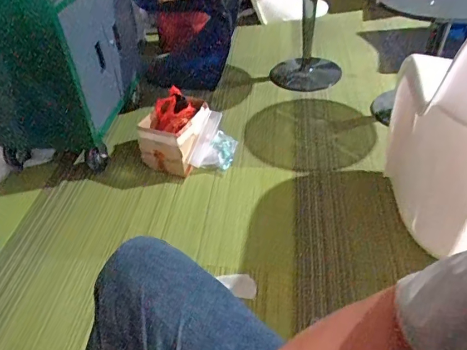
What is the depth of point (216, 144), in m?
1.592
